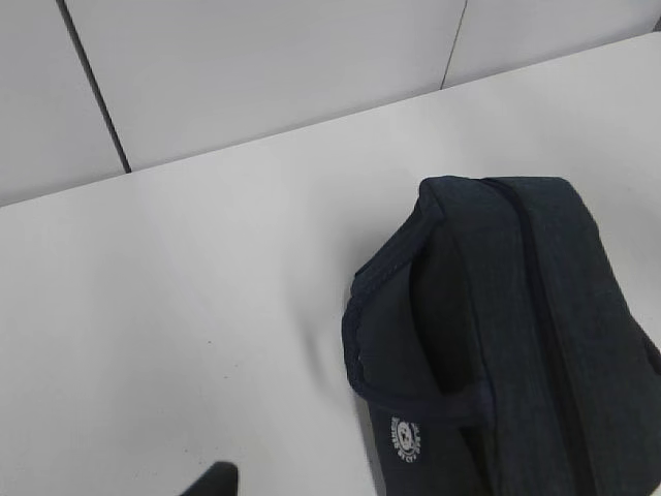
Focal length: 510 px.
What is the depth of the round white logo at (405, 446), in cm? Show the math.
Actual size ≈ 3.0 cm
Edge pixels: (405, 422), (405, 461)
Size in pixels = 461 − 422 = 39 px
Distance = focal length × actual size / size in pixels = 510 × 3.0 / 39 = 39.2 cm
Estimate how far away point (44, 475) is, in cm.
41.6
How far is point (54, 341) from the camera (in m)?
0.475
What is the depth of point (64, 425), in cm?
43.7
